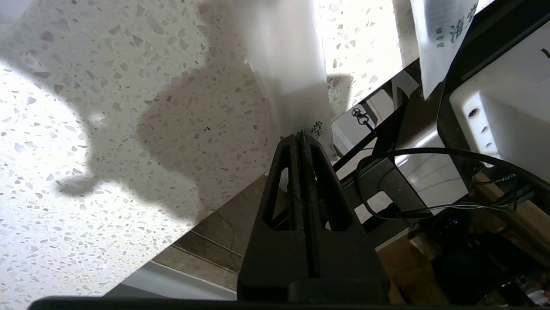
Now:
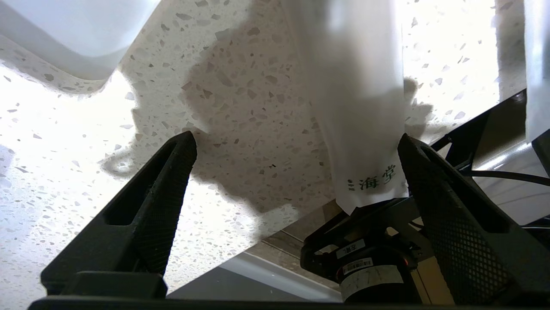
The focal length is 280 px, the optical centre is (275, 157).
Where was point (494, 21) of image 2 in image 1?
out of view
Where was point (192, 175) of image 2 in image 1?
[122, 138]
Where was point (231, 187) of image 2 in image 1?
[164, 155]
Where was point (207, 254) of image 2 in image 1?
[139, 243]
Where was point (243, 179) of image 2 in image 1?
[177, 144]
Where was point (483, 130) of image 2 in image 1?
[400, 123]
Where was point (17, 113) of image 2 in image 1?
out of view
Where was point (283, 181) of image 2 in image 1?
[219, 147]
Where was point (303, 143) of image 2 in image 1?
[236, 103]
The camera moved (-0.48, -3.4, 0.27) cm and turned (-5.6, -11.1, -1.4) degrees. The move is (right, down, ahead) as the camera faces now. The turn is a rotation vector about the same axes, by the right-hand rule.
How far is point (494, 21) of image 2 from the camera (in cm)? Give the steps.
Match in image 1: out of view, so can't triangulate
Depth ≈ 9.9 cm
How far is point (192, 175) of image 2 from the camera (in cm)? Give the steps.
Match in image 1: (122, 138)
Lens distortion: small
With the camera's turn undone = (122, 138) rotated by (5.6, 11.1, 1.4) degrees = (186, 110)
Parallax in y = 110 − 175 = -65 px
Pixels from centre = 110 − 157 = -47 px
Depth = (focal length × move down − pixels from centre × move ahead) ÷ parallax = (280 × (-3.4) − (-47) × 0.27) ÷ (-65) = (-952 − (-12.69)) ÷ (-65) = -939.31 ÷ (-65) = 14.5 cm
